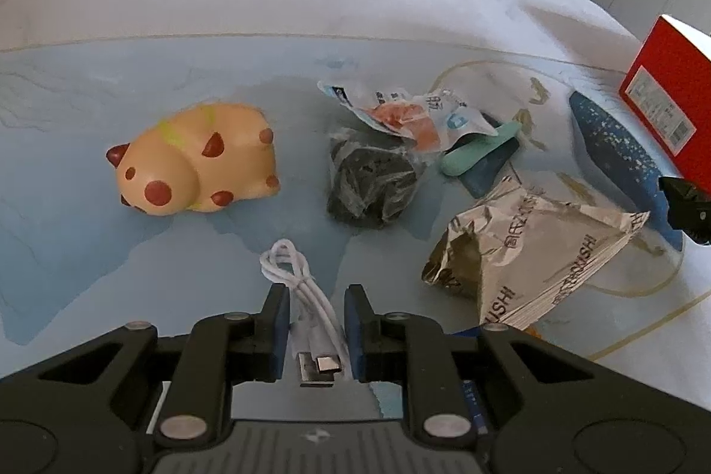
1. In the photo, is the squishy orange pig-like toy at pixel (197, 165) right or left of the crumpled kraft-and-foil snack bag at pixel (530, 249)?
left
2. I need to know whether the squishy orange pig-like toy at pixel (197, 165) is too wide for fingers that open to 2.3 cm. Is it?
yes
3. Which side of the image would the torn flat white sachet at pixel (404, 108) move toward on its way to the squishy orange pig-like toy at pixel (197, 165), the left or the right?
left
4. With respect to the torn flat white sachet at pixel (404, 108), does the crumpled kraft-and-foil snack bag at pixel (530, 249) appear down or up in the frame?
down
5. The squishy orange pig-like toy at pixel (197, 165) is fixed in place. Closer to the camera or farther from it: which way does the torn flat white sachet at pixel (404, 108) have to go to reach it?
closer
6. On screen, relative to the crumpled kraft-and-foil snack bag at pixel (530, 249), is the squishy orange pig-like toy at pixel (197, 165) up or down?
up
7. If the gripper picked up the crumpled kraft-and-foil snack bag at pixel (530, 249), would it bring it closer to the camera or farther from the camera to place it at the torn flat white sachet at pixel (404, 108)?
farther
